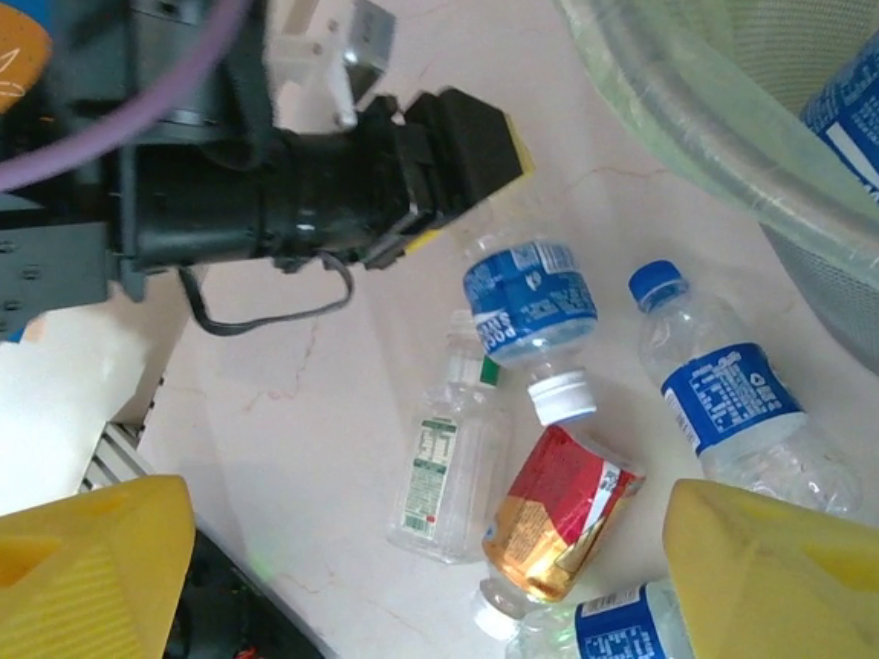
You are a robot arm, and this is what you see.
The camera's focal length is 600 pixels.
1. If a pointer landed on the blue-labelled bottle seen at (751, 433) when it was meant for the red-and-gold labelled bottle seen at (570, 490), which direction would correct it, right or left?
Left.
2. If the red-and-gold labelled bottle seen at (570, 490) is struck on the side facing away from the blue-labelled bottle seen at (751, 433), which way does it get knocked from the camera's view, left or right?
Right.
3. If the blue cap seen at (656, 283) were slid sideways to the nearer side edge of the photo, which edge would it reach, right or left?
Right.
